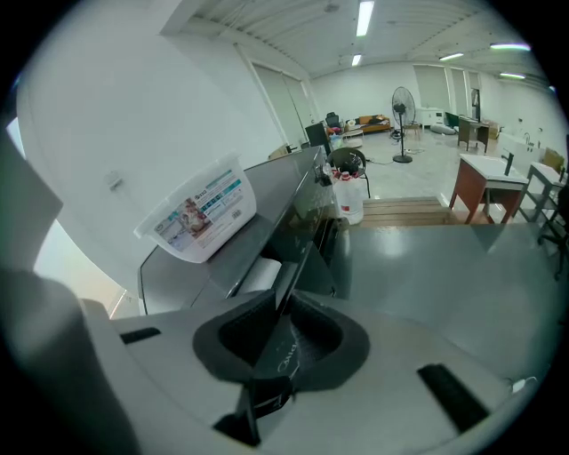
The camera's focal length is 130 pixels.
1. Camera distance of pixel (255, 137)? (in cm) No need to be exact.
130 cm.
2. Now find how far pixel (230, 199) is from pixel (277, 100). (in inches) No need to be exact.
117 in.
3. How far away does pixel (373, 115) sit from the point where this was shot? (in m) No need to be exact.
3.12 m.
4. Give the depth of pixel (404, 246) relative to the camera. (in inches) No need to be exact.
30 in.
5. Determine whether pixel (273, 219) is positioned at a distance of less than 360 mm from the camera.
Yep.
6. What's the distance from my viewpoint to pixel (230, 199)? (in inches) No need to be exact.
7 in.
